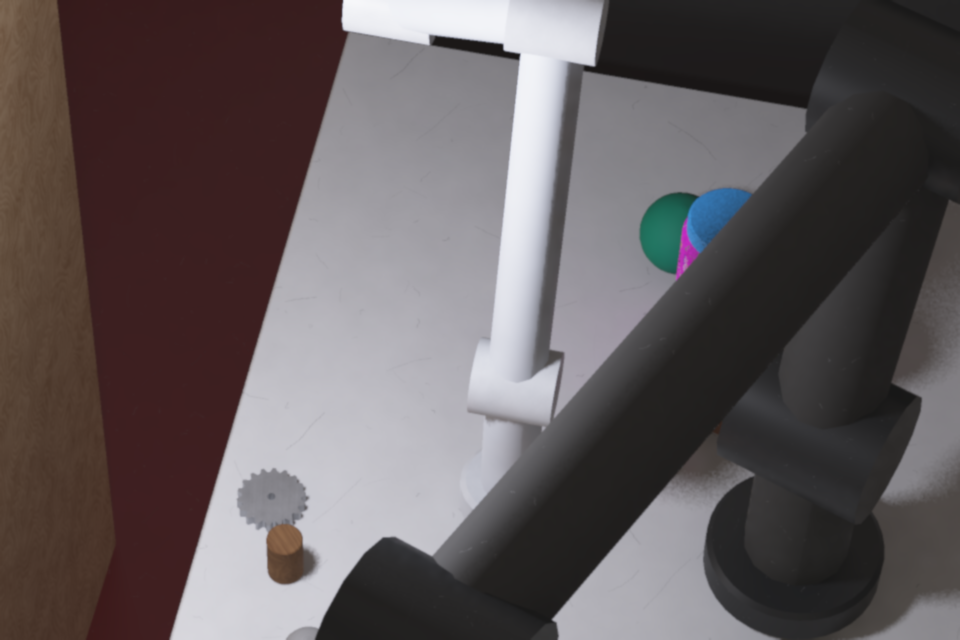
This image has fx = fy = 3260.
What's the distance to the cylinder at <285, 554> from the camera position, in m? Answer in a sentence.

The depth of the cylinder at <285, 554> is 2.4 m.

Report the depth value at the gear at <271, 499>. [m] Answer in a sentence.

The gear at <271, 499> appears at a camera distance of 2.5 m.

Which of pixel <615, 332> and pixel <114, 137> is at the greater distance from the camera? Answer in a sentence.

For pixel <615, 332> versus pixel <114, 137>, the deeper object is pixel <114, 137>.

